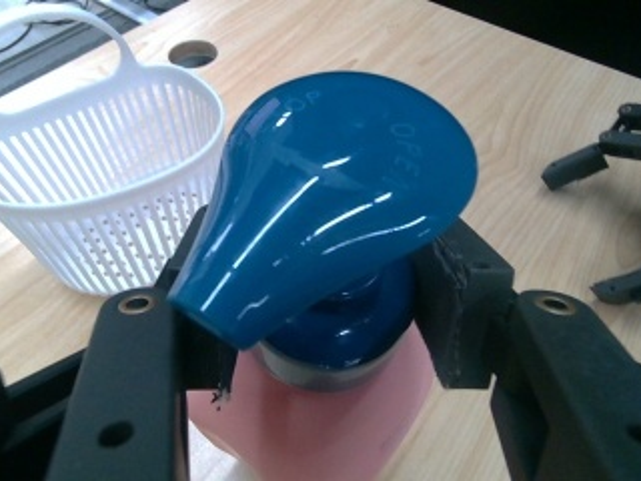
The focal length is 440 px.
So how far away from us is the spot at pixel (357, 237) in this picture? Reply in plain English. Somewhere near 7.0 cm.
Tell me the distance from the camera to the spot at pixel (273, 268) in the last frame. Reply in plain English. Roughly 6.9 cm from the viewpoint.
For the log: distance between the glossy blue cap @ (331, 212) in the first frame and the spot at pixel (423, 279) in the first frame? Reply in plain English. About 3.6 cm apart.
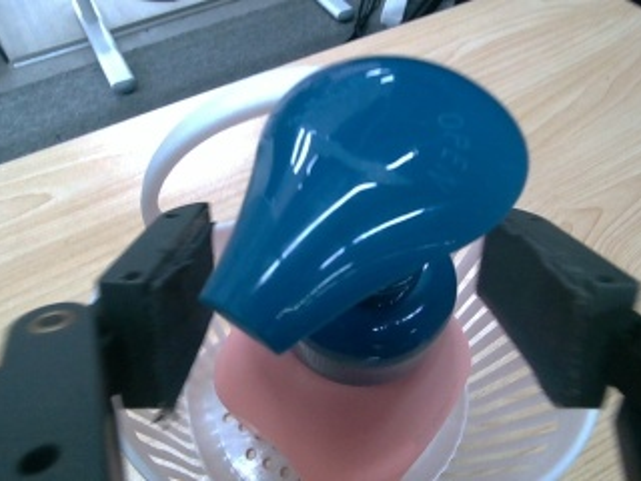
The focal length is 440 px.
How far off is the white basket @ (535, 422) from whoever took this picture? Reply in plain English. 19.6 cm.
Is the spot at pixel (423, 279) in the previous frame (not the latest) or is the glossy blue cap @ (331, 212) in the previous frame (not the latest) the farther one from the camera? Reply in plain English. the spot at pixel (423, 279) in the previous frame (not the latest)
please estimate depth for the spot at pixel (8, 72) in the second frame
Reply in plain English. Looks like 128.6 cm.
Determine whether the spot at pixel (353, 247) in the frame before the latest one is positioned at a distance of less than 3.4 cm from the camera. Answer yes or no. no
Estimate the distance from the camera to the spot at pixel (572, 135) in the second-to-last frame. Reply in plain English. Depth: 38.4 cm.
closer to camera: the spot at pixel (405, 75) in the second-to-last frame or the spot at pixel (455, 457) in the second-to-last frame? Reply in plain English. Pretty sure it's the spot at pixel (455, 457) in the second-to-last frame.
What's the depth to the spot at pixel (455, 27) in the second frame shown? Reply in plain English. 37.1 cm from the camera.
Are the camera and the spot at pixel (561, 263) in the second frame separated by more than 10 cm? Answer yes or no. no
